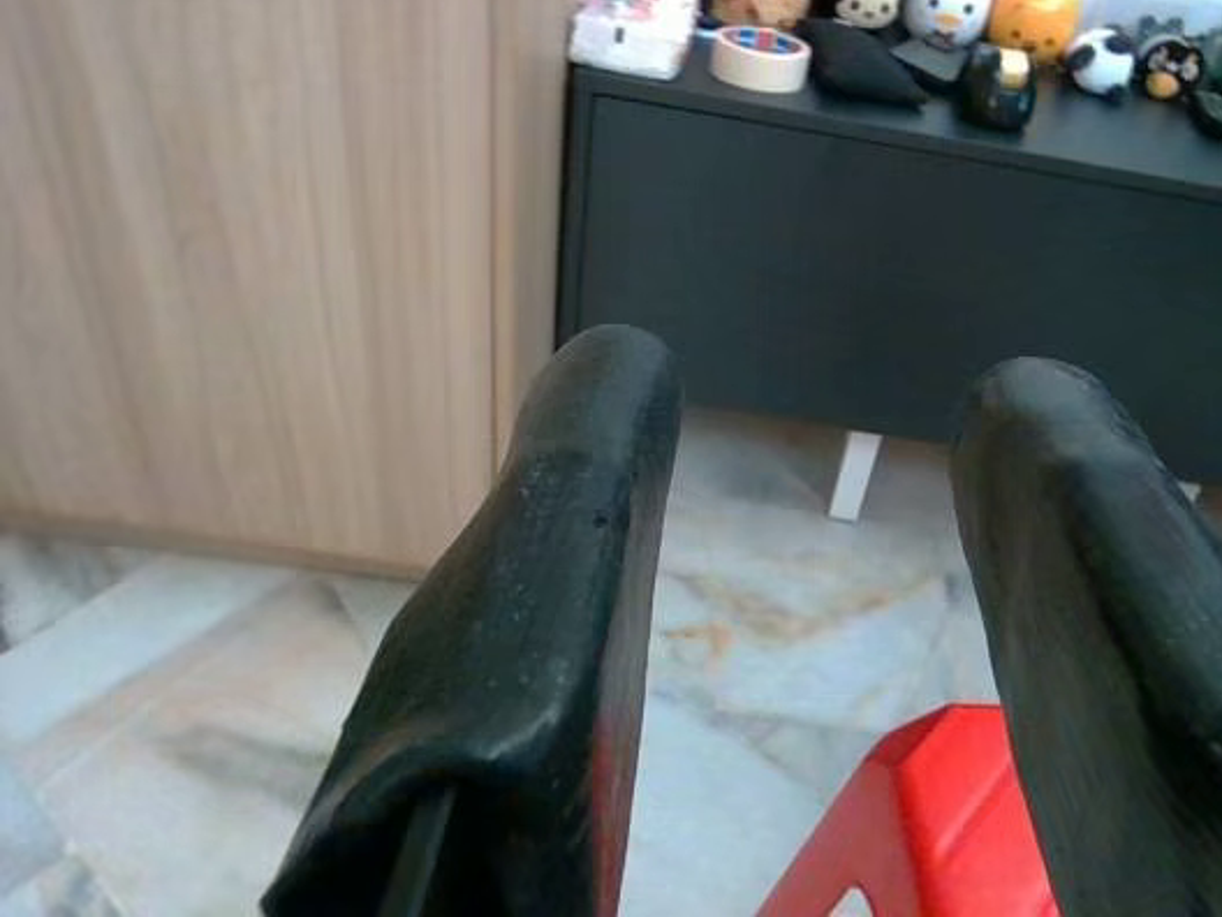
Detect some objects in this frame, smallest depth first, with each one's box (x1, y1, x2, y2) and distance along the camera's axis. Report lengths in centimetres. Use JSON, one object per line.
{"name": "red plastic object", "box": [759, 706, 1058, 917], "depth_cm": 42.6}
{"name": "tape roll", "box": [711, 25, 812, 93], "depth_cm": 85.4}
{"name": "round character toy", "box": [1065, 28, 1136, 104], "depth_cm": 102.5}
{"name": "round character toy", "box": [1136, 32, 1203, 100], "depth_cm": 106.9}

